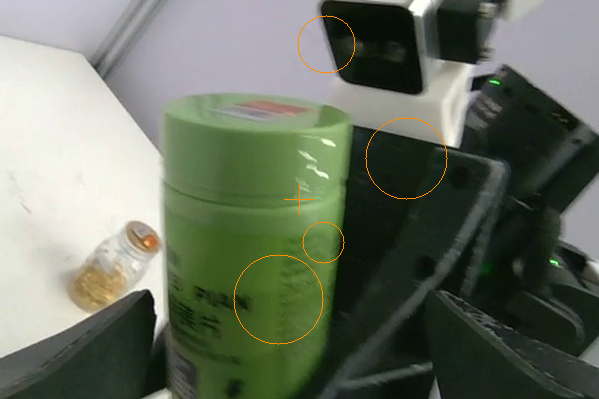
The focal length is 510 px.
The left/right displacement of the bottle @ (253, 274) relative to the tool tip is 0.8 cm to the left.
